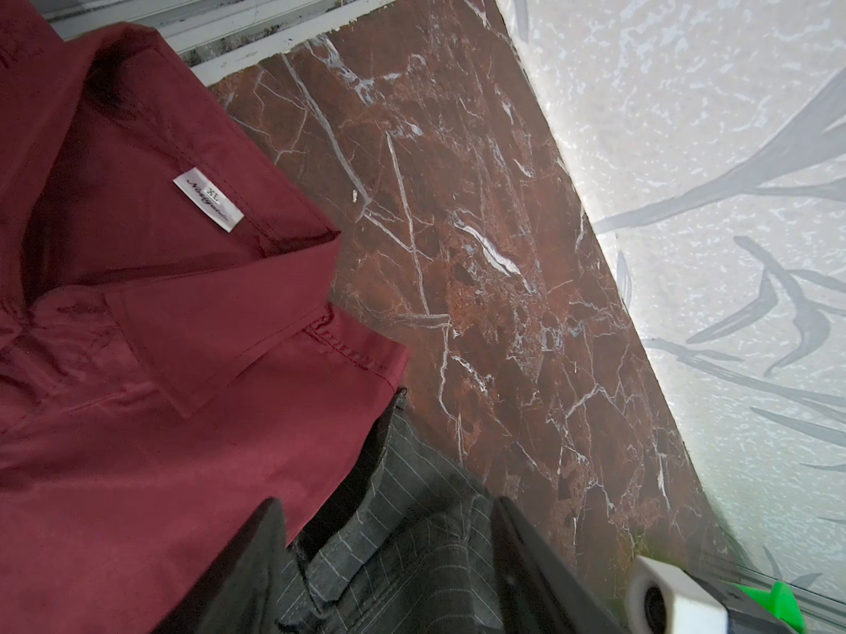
To push the white size label @ (x=198, y=188) off the nearer of the photo's left and right edges, which side of it do I poke, right or left?
=> right
If this photo were placed immediately to the right of another photo, would the white size label @ (x=198, y=188) be closer to the join than to this photo's outer edge?
=> yes
In standard image coordinates, is the x value of the maroon shirt @ (x=131, y=377) greater than half the image width?
=> no
